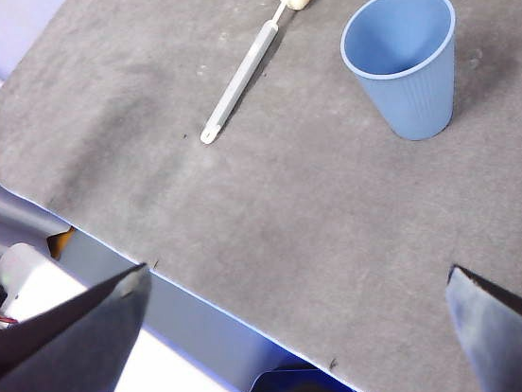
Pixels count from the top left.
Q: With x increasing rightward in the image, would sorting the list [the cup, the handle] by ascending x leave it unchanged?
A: No.
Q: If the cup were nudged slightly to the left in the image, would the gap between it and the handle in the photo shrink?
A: Yes.
